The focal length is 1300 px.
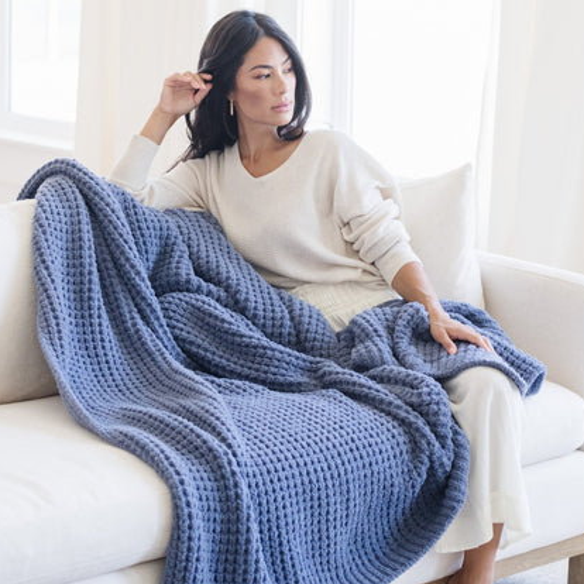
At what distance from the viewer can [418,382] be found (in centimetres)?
223

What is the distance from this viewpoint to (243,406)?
7.11ft

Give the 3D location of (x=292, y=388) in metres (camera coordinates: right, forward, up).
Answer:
(0.00, 2.34, -0.17)

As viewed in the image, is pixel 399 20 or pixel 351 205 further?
pixel 399 20

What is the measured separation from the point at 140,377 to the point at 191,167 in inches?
24.1

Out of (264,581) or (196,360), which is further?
(196,360)

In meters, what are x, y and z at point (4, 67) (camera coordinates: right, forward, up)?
(-1.11, 5.01, 0.87)

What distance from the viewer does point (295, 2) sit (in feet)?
12.3

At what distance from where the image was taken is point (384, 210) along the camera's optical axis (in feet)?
8.55

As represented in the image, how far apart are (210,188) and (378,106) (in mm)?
1255

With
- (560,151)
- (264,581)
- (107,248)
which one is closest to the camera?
(264,581)

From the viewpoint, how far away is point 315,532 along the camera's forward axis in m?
2.03

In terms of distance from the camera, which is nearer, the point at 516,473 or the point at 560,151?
the point at 516,473

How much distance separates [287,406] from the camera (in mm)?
2168

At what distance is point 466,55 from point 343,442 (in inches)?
70.9

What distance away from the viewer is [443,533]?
2.19m

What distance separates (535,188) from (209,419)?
1.48 meters

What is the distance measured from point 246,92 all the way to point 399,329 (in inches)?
23.6

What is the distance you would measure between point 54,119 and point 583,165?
2.35 meters

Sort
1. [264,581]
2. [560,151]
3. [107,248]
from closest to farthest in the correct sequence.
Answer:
[264,581], [107,248], [560,151]

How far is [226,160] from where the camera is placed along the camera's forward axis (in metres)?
2.71

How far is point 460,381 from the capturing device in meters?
2.27

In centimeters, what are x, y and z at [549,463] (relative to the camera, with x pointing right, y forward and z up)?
(48, 244, -32)
